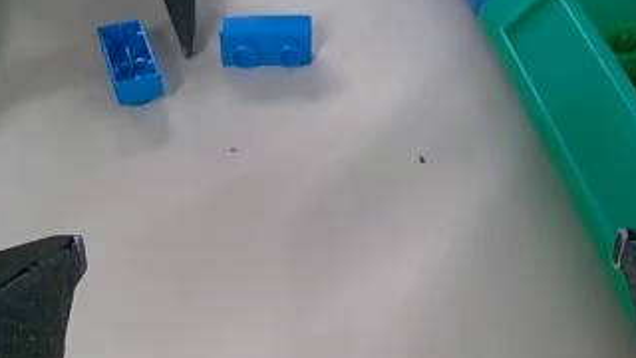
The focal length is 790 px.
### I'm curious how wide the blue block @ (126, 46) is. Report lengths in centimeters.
about 1.5 cm

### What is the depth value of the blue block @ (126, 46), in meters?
about 0.262 m

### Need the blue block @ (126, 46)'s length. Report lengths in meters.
about 0.030 m

